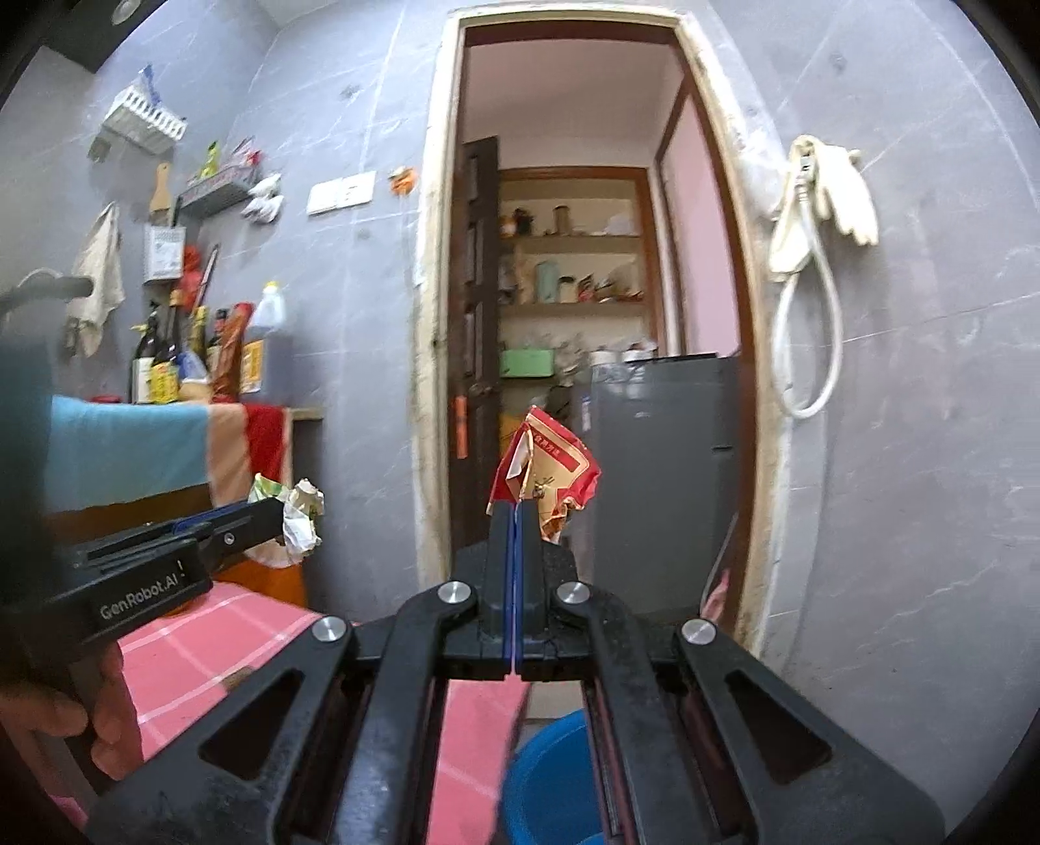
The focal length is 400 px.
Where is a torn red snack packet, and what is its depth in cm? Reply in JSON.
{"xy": [546, 465], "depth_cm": 14.6}
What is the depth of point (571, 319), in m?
2.06
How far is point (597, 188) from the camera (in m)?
1.99
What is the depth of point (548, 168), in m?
1.94
